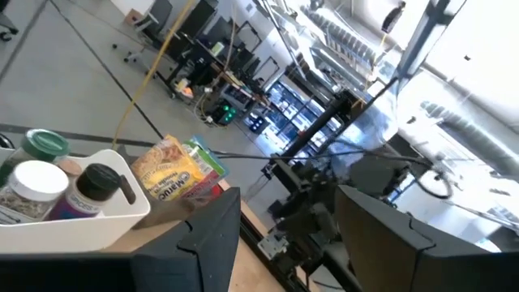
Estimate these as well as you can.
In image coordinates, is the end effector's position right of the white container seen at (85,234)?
yes
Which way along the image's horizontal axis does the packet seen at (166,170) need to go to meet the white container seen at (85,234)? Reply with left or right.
left
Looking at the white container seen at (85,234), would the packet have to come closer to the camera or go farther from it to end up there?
closer
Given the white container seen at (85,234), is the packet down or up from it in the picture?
up
